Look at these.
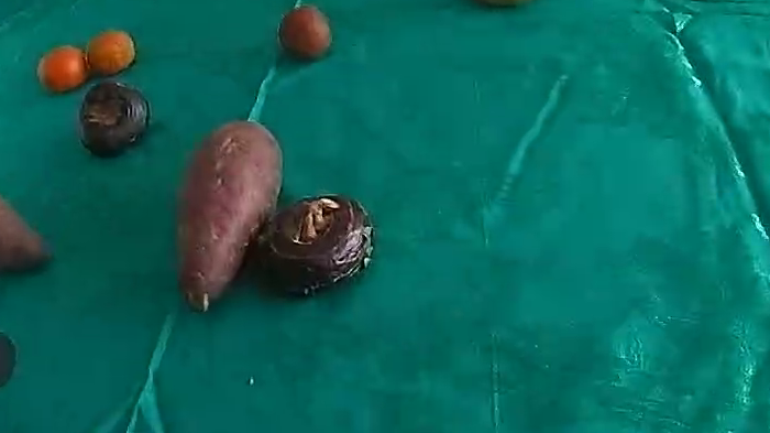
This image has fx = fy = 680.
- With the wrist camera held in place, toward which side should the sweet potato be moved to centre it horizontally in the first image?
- right
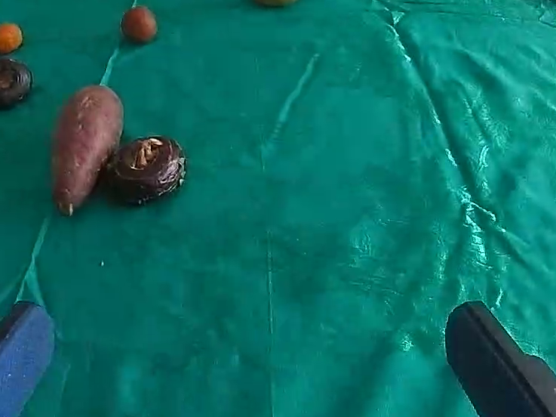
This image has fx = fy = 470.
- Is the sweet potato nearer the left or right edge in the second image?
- left
